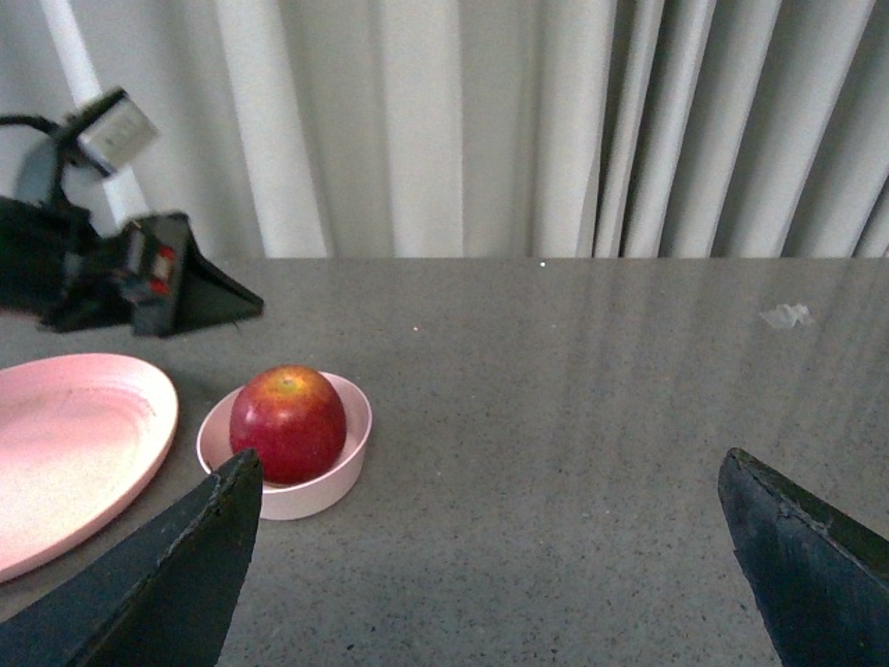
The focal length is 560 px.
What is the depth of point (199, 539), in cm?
7.8
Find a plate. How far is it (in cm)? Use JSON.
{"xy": [88, 420], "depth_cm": 44.8}
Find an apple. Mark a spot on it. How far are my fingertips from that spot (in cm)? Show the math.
Where the fingertips would meet: at (488, 464), depth: about 10.0 cm
Apple: at (288, 416), depth: about 34.7 cm
Forward = object depth - fingertip depth = 34.7 - 10.0 = 24.7 cm
Right of the fingertips: about -10.6 cm
Down from the fingertips: about 2.5 cm
Straight-line distance = sqrt(forward^2 + right^2 + down^2) = sqrt(24.7^2 + (-10.6)^2 + 2.5^2) = 27.0 cm
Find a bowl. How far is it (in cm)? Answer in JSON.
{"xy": [297, 500], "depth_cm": 35.3}
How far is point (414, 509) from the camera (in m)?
0.379
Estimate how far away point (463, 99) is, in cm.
60.2
